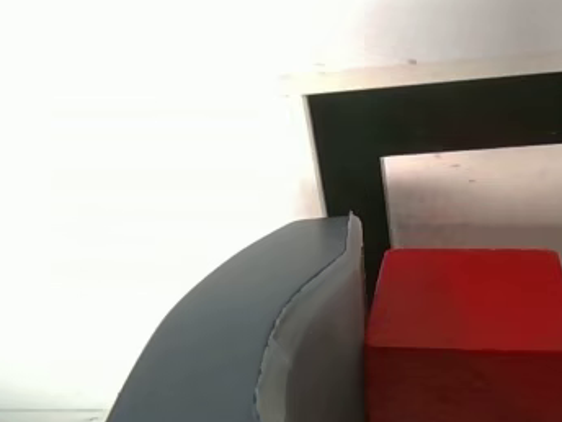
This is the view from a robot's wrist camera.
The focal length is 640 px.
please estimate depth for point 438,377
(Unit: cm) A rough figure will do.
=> 11 centimetres
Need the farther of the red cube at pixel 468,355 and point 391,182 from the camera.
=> point 391,182
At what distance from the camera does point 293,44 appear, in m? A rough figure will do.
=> 0.16 metres
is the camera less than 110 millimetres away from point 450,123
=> no
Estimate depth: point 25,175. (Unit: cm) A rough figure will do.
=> 20 centimetres
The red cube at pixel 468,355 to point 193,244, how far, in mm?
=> 107 millimetres
